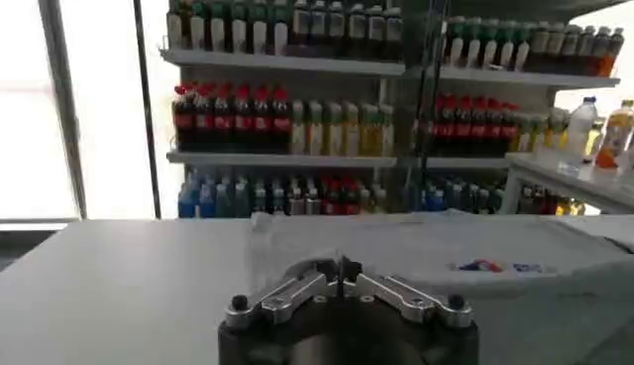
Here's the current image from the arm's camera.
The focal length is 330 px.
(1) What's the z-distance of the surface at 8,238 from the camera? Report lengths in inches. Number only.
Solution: 75.0
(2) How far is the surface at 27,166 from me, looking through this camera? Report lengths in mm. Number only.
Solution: 1786
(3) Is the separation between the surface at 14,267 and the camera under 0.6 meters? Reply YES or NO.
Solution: YES.
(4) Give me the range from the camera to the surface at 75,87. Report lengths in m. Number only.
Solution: 1.685
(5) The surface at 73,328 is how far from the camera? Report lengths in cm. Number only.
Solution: 29.4
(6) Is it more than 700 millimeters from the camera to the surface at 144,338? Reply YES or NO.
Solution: NO.
